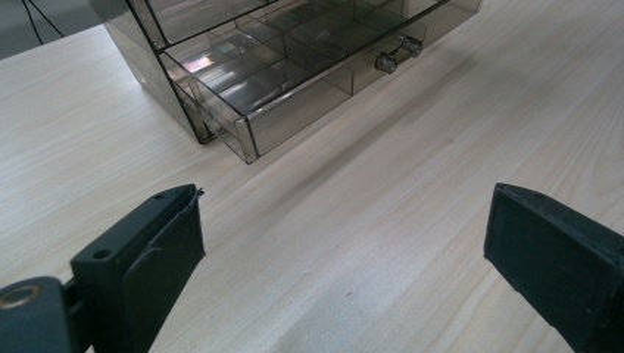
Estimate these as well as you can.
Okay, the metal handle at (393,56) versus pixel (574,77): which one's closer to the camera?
metal handle at (393,56)
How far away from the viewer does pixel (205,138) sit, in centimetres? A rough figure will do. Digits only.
23
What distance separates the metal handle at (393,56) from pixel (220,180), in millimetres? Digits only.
133
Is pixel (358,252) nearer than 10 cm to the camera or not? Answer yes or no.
no
